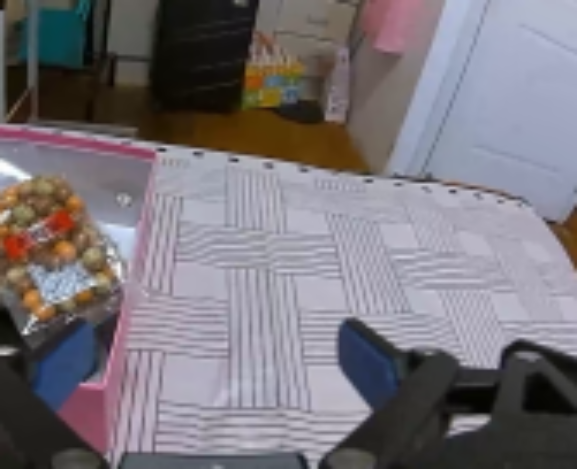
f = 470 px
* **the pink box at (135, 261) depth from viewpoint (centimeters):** 34.5
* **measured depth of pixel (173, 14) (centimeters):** 147.8
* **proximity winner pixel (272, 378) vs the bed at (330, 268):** pixel (272, 378)
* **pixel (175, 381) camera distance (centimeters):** 38.4
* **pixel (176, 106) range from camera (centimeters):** 172.8
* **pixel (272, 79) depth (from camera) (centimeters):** 189.2
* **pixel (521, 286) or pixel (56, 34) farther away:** pixel (56, 34)
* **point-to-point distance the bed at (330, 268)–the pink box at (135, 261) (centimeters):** 26.5
